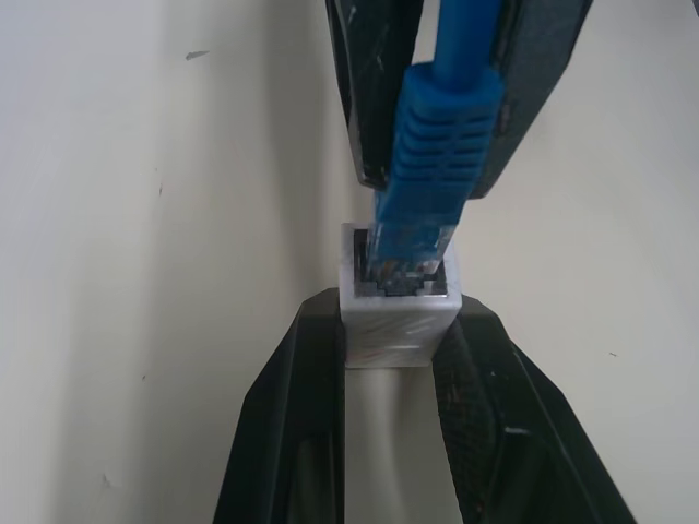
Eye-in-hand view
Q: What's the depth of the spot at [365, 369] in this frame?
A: about 0.095 m
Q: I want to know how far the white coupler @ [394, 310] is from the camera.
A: about 0.074 m
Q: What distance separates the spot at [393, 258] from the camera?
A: about 0.067 m
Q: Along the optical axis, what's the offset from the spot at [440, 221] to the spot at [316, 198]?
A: about 0.056 m
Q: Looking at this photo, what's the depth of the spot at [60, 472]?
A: about 0.087 m
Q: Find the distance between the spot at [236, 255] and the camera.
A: about 0.109 m
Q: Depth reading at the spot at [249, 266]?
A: about 0.108 m
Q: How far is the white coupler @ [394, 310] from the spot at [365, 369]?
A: about 0.027 m
